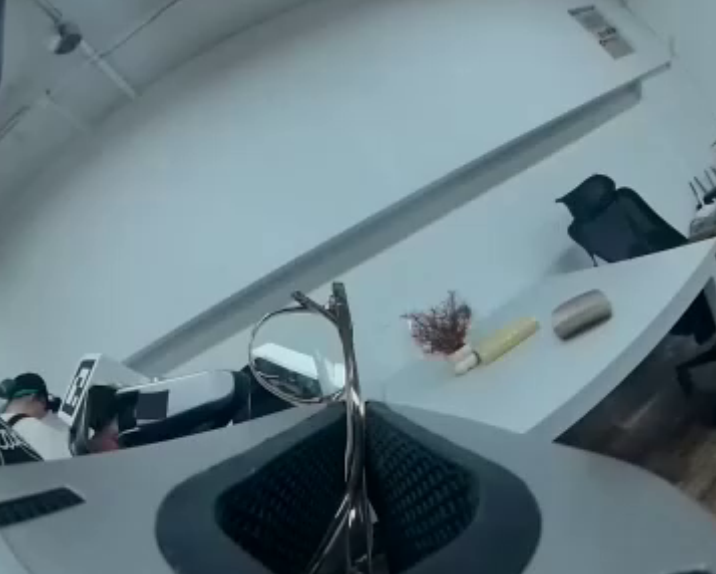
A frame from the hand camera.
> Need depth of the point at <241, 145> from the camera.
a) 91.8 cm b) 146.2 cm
b)
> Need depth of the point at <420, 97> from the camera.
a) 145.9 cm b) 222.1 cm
a)
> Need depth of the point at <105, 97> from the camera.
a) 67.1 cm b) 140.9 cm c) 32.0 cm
b)
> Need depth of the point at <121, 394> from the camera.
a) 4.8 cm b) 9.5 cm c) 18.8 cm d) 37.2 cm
c)
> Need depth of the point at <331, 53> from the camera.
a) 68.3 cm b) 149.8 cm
b)
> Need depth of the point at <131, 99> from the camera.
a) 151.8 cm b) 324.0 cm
a)
